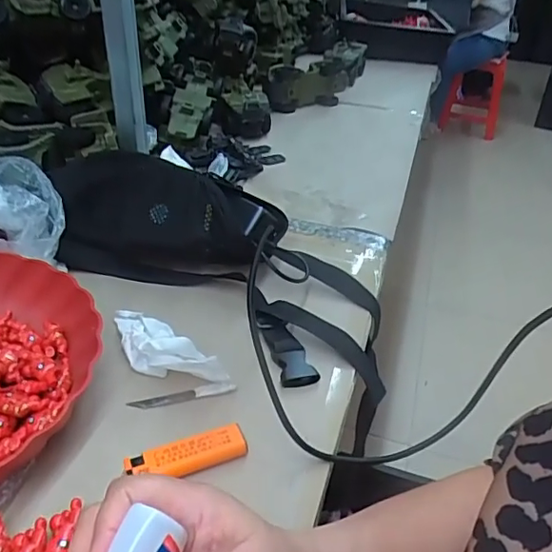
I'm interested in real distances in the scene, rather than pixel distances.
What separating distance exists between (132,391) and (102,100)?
1.841 ft

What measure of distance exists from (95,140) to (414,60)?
1161mm

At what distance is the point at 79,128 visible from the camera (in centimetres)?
70.5

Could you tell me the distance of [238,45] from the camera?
1014 mm

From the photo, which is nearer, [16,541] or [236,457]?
[16,541]

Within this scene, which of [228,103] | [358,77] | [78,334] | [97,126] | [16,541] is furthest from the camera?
[358,77]

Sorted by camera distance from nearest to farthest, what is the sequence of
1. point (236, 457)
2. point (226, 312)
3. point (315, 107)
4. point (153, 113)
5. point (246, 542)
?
1. point (246, 542)
2. point (236, 457)
3. point (226, 312)
4. point (153, 113)
5. point (315, 107)

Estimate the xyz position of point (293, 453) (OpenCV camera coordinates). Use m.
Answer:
(0.013, 0.128, 0.383)

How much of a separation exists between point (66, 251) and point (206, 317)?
0.163m

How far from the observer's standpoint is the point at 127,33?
646 millimetres

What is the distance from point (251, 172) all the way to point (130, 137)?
0.184 meters

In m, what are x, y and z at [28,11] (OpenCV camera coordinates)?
(-0.372, -0.397, 0.796)

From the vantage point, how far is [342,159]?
99.0 cm

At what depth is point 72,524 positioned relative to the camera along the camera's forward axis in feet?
1.014

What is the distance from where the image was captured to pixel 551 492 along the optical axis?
232 mm

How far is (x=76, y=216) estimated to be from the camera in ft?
1.744

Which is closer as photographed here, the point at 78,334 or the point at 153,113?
the point at 78,334

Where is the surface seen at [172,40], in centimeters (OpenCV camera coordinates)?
(-20.0, -45.6, 102.6)

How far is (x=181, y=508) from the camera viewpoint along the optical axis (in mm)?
234

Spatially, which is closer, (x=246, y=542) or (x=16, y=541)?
(x=246, y=542)

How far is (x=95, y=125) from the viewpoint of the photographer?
70.4cm

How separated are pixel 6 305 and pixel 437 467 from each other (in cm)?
114.8

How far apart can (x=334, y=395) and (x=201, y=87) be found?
2.269 feet
